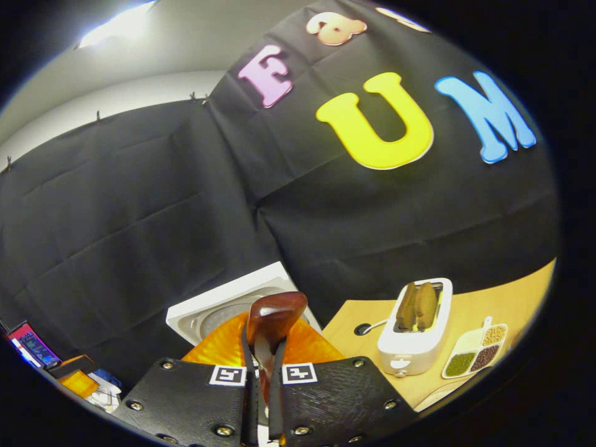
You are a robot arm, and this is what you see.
In this picture, how far from the camera is pixel 379,308?
A. 59 centimetres
B. 35 centimetres
C. 169 centimetres
D. 100 centimetres
A
Give me the direct distance from pixel 290,246 to pixel 172,118.
A. 432 centimetres
B. 96 centimetres
C. 203 centimetres
B
From where this photo was taken, how far away is pixel 290,246?
A. 52 centimetres
B. 81 centimetres
C. 127 centimetres
D. 33 centimetres
B
How far is pixel 195,353 to pixel 355,284?
A. 25 centimetres
B. 73 centimetres
C. 51 centimetres
D. 36 centimetres
B
Out of pixel 195,353 and pixel 355,284, which one is the farther away?
A. pixel 355,284
B. pixel 195,353
A
